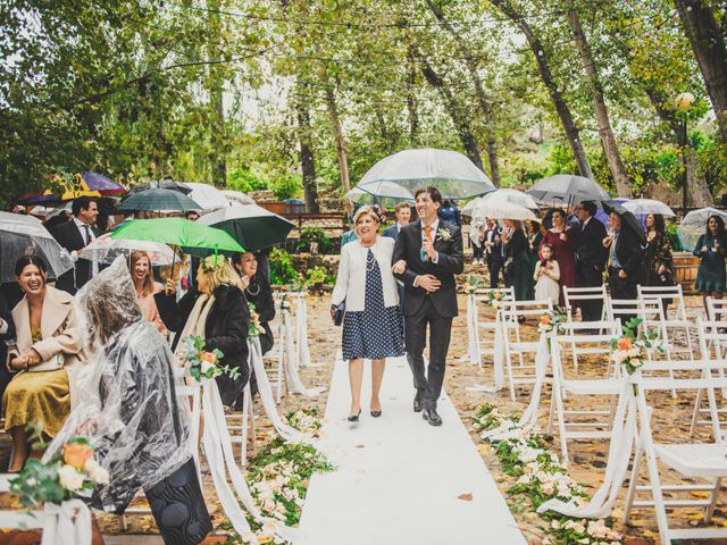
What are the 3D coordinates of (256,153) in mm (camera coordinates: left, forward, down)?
(3610, 21984, -3992)

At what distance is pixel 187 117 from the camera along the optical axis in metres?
7.95

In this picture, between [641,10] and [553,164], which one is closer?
[641,10]

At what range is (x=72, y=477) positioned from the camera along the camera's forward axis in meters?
2.40

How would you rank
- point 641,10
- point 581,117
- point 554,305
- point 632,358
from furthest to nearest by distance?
point 581,117
point 641,10
point 554,305
point 632,358

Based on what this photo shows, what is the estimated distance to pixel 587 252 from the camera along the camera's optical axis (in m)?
10.1

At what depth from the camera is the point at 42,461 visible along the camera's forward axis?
260 cm

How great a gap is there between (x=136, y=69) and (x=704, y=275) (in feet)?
33.3

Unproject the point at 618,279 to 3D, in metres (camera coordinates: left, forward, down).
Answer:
(-3.69, 9.45, 0.11)

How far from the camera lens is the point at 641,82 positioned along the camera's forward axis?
1514cm

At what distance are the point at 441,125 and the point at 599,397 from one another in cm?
1513

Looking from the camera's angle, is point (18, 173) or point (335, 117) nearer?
point (18, 173)

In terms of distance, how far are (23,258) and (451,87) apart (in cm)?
1736

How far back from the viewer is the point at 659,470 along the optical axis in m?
4.95

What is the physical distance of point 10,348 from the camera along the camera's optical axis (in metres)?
5.04

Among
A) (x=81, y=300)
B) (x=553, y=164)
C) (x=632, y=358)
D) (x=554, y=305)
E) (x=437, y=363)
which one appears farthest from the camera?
(x=553, y=164)

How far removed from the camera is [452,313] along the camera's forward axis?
593cm

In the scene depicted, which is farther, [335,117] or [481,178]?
[335,117]

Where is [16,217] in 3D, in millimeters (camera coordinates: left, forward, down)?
(2853, 5375, -453)

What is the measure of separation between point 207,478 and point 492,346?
6437 millimetres

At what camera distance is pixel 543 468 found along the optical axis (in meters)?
4.78

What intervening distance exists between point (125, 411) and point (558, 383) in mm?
3431

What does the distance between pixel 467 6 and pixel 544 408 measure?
16966mm
